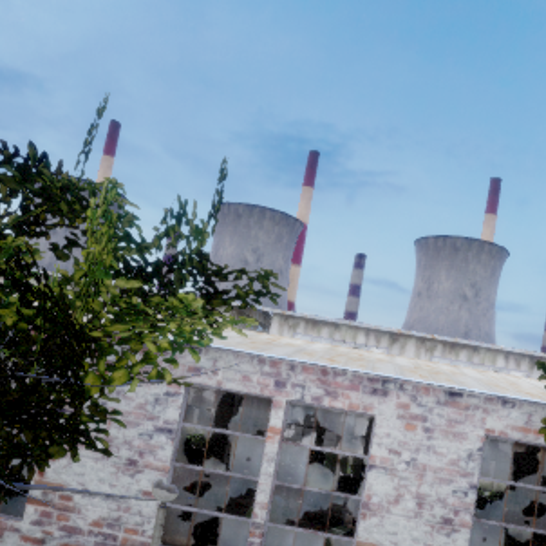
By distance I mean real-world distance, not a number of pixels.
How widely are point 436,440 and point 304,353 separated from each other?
3.50 metres

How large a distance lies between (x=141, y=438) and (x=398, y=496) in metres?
4.97

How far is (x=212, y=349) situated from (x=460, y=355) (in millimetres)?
23746

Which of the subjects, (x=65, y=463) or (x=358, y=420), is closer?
(x=65, y=463)

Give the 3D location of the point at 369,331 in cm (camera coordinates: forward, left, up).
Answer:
(3270, -569, -365)

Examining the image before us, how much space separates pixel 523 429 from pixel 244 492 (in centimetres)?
1341

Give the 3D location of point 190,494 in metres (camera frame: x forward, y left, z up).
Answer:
(19.47, 2.72, -7.70)

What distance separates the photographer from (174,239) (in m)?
6.96

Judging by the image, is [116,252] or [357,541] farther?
[357,541]

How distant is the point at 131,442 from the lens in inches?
439

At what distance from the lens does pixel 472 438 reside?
396 inches

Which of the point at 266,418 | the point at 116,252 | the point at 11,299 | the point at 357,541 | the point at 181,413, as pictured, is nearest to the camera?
the point at 11,299

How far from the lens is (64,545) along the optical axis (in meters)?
11.0

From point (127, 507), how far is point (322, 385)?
14.2 feet

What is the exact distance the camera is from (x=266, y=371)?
11.0m

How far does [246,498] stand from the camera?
2008 centimetres

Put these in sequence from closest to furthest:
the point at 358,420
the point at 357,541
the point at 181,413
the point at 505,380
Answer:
1. the point at 357,541
2. the point at 181,413
3. the point at 505,380
4. the point at 358,420

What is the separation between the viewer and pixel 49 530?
11.1m

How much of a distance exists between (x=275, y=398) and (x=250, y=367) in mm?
763

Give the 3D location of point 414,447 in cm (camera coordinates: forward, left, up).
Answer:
(1022, -265, -331)

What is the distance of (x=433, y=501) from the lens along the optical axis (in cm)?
997

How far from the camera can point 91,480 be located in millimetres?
11132
